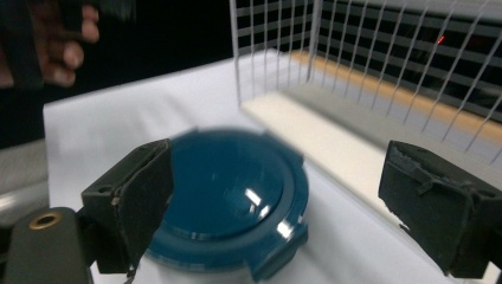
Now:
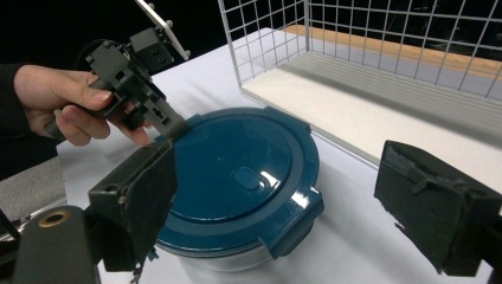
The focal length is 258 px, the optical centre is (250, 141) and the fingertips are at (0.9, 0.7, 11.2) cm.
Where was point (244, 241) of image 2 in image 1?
[229, 261]
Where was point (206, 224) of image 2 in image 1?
[193, 239]
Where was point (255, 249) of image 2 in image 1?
[238, 270]
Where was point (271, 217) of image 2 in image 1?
[257, 241]
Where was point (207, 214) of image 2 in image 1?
[196, 230]
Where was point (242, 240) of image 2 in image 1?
[227, 259]
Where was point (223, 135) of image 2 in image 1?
[219, 153]
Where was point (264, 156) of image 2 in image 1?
[257, 181]
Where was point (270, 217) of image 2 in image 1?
[256, 241]
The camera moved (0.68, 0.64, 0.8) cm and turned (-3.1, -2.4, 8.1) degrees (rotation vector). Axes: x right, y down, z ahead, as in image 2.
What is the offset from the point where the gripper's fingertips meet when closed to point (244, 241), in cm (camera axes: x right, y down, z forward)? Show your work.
Match in image 1: (229, 261)
Lens distortion: small
Without the rotation = (229, 261) rotated by (3.1, 2.4, -8.1) degrees = (256, 245)
Parallax in x = 256 - 244 = 12 px
Pixels from centre = 256 - 250 = 6 px
Depth = (focal length * move right - pixels from centre * move ahead) / parallax = (258 * 0.68 - 6 * 0.8) / 12 = (175.44 - 4.8) / 12 = 170.64 / 12 = 14.2 cm
Right of the camera = (x - centre x) * depth / focal length = (244 - 250) * 14.2 / 258 = -0.3 cm
Down from the camera = (y - centre y) * depth / focal length = (241 - 141) * 14.2 / 258 = 5.5 cm
Offset = (right, down, depth) - fingertips = (-0.3, 5.5, 14.2) - (0.9, 0.7, 11.2) = (-1.2, 4.8, 3.0) cm
Between the fingers? no
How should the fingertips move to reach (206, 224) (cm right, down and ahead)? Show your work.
Match in image 1: (193, 239)
Lens distortion: small
Without the rotation = (193, 239) rotated by (3.1, 2.4, -8.1) degrees = (218, 229)
Parallax in x = 218 - 206 = 12 px
Pixels from centre = 218 - 250 = -32 px
Depth = (focal length * move right - pixels from centre * move ahead) / parallax = (258 * 0.68 - (-32) * 0.8) / 12 = (175.44 - (-25.6)) / 12 = 201.04 / 12 = 16.8 cm
Right of the camera = (x - centre x) * depth / focal length = (206 - 250) * 16.8 / 258 = -2.9 cm
Down from the camera = (y - centre y) * depth / focal length = (224 - 141) * 16.8 / 258 = 5.4 cm
Offset = (right, down, depth) - fingertips = (-2.9, 5.4, 16.8) - (0.9, 0.7, 11.2) = (-3.8, 4.7, 5.6) cm
Between the fingers? no
